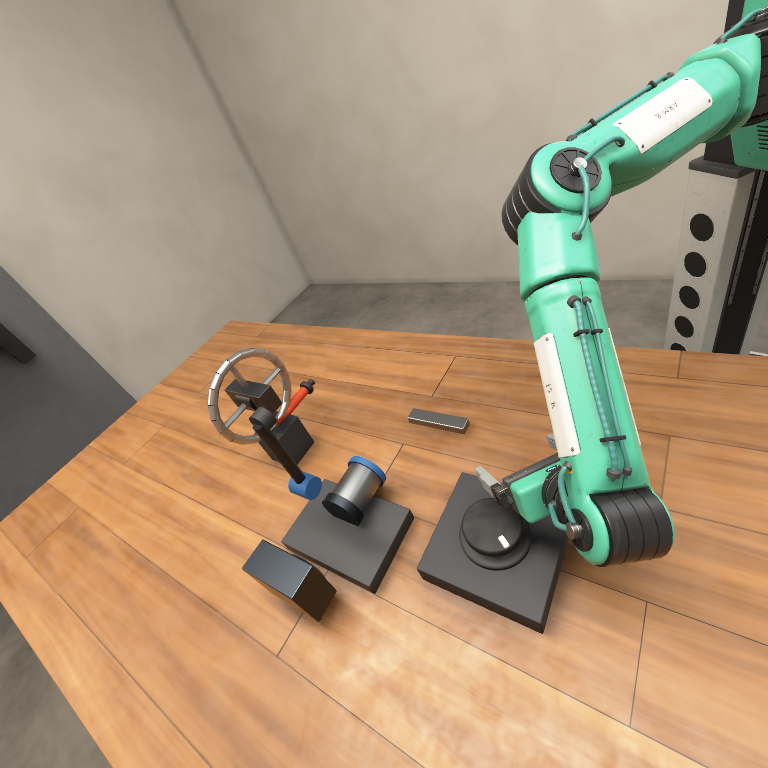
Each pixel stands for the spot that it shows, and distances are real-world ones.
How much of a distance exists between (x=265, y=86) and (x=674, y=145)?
2736 mm

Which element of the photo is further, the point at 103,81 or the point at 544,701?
the point at 103,81

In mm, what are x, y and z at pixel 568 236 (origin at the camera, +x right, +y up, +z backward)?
(196, 157, -434)

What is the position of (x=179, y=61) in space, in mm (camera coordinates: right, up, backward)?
(-1249, 1970, -2496)

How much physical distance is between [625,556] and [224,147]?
3.286m

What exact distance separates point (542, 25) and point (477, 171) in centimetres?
64.5

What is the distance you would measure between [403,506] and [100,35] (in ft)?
9.647

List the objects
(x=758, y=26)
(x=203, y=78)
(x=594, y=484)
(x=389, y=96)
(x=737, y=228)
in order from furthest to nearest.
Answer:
1. (x=203, y=78)
2. (x=389, y=96)
3. (x=737, y=228)
4. (x=758, y=26)
5. (x=594, y=484)

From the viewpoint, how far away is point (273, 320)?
3.309m

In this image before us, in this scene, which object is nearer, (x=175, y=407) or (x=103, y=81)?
(x=175, y=407)

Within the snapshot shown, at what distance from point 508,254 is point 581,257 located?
2.224 meters

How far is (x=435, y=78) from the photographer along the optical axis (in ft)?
6.616

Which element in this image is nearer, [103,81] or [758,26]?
[758,26]

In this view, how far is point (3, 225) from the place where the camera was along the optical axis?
195.0cm

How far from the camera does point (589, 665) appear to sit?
1.620 feet

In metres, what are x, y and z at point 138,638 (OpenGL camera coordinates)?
(-0.430, -0.446, -0.717)

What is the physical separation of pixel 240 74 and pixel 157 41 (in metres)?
0.466

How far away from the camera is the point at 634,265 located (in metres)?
2.170

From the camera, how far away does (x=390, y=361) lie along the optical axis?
107.0 centimetres

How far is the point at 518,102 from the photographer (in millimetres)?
1918

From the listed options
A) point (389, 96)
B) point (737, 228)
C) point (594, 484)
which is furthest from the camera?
point (389, 96)

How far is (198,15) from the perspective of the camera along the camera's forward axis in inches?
94.04

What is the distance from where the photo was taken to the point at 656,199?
6.292ft
